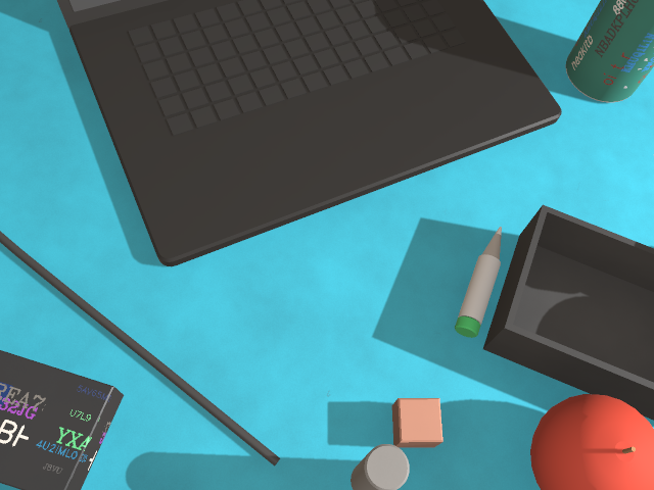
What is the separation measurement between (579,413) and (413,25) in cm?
35.5

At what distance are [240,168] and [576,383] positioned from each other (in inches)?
11.30

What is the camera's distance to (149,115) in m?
0.497

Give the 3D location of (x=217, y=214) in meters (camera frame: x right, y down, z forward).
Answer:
(-0.080, -0.022, 0.465)

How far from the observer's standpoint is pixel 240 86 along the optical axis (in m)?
0.514

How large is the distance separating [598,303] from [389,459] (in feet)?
0.732

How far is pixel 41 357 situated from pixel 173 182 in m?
0.149

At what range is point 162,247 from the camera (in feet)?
1.481

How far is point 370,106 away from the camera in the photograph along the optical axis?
514 mm

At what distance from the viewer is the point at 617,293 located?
0.466m

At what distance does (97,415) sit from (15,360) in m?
0.063

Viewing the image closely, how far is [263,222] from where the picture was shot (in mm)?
464

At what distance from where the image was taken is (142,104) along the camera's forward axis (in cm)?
50.1

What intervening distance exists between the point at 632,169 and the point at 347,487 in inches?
13.57

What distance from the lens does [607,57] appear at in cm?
50.3

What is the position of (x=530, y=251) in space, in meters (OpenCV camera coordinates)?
(0.138, 0.004, 0.425)

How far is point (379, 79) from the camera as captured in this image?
1.729 ft

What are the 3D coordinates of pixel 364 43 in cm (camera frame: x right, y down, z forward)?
(3.2, -17.3, 54.1)
